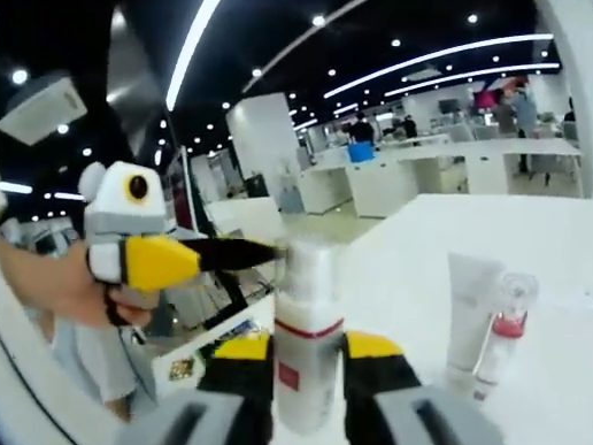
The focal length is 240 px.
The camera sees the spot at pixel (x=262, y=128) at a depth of 434.9 centimetres.
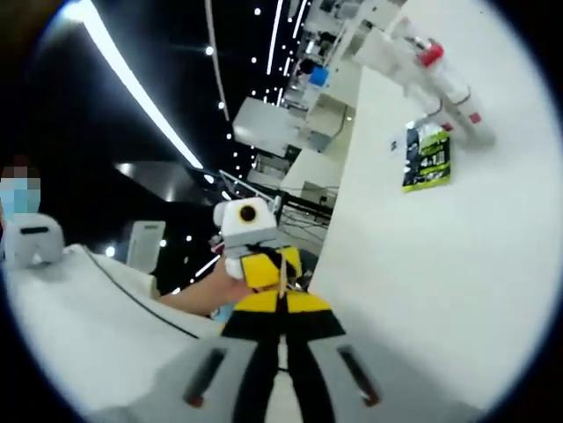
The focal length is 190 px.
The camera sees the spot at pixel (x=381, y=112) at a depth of 43.2 centimetres.
